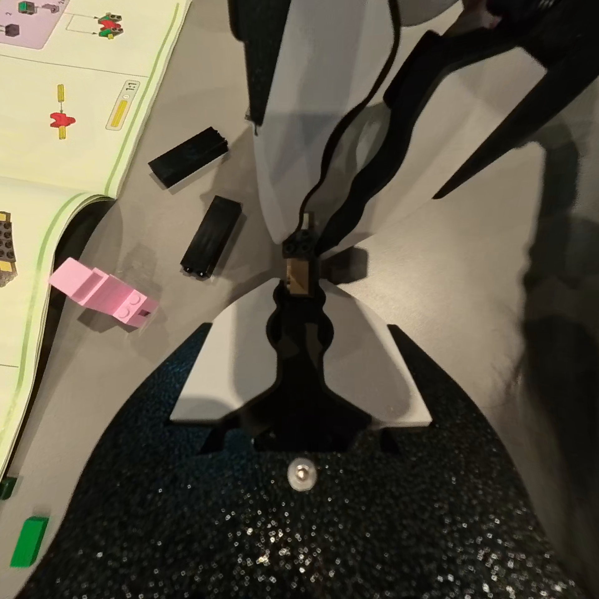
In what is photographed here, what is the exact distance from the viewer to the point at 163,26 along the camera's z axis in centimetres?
19.7

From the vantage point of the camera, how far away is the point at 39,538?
0.107 metres

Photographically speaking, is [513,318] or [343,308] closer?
[343,308]

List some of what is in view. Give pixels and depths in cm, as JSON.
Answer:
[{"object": "small black studded brick", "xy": [299, 246], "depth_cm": 12.7}, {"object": "tan brick", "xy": [298, 277], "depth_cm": 13.1}, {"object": "green brick", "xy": [29, 541], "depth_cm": 10.5}, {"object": "open instruction booklet", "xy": [65, 113], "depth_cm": 16.9}]

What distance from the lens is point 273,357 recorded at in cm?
8.1

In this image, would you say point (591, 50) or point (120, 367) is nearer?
point (591, 50)

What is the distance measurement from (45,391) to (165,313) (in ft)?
0.217

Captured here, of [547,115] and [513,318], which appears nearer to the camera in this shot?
[547,115]

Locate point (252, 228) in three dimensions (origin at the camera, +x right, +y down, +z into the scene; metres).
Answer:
(-0.029, -0.045, 0.157)

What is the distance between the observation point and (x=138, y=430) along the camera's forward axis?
0.198 feet

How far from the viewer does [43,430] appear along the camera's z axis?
120 mm

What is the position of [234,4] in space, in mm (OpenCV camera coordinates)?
(-18, -83, 71)

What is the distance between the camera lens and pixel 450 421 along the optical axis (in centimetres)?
6.3

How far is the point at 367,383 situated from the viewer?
73mm

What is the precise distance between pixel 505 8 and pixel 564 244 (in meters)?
0.167

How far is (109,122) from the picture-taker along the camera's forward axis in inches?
6.66

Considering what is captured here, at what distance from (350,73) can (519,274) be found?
16.2cm

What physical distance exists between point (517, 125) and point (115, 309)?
0.570 ft
